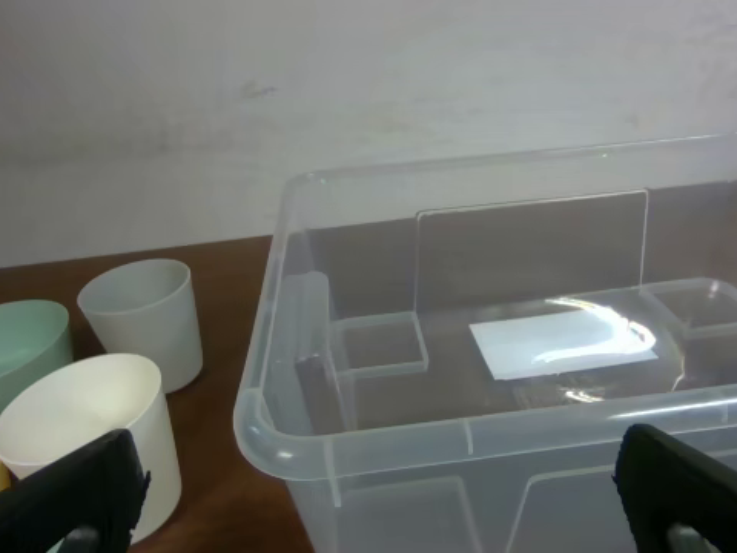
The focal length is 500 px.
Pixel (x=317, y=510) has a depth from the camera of 158mm.
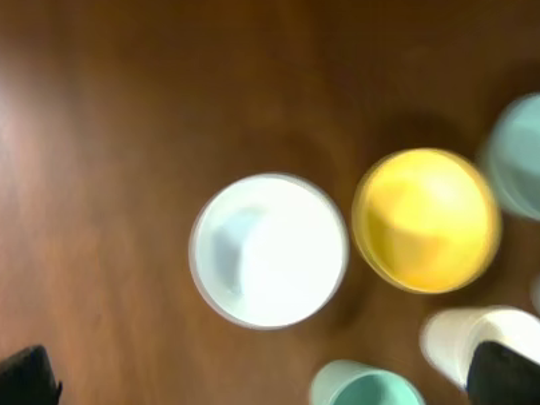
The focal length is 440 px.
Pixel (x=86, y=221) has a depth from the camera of 378mm.
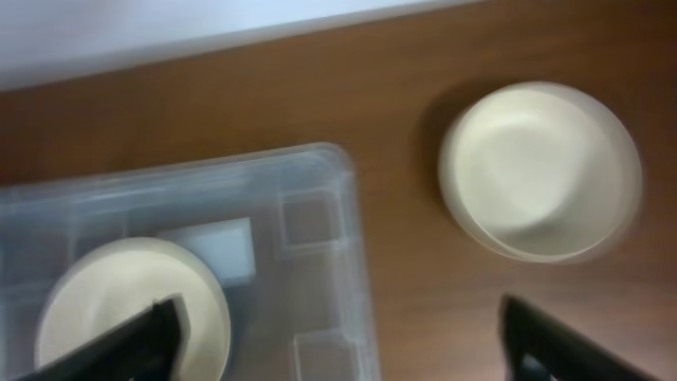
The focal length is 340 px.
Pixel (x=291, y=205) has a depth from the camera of 446mm.
